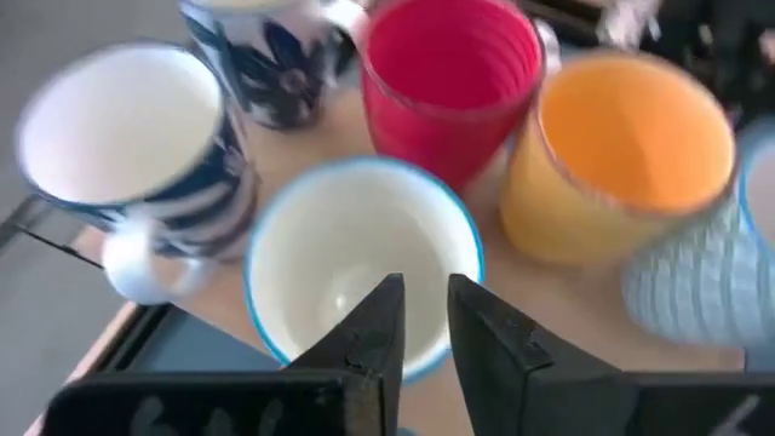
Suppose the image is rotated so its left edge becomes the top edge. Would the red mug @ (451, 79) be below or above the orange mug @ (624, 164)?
above
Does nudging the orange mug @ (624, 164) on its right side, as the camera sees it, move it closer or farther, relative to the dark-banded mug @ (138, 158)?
closer
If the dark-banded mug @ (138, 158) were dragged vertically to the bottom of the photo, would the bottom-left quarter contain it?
yes
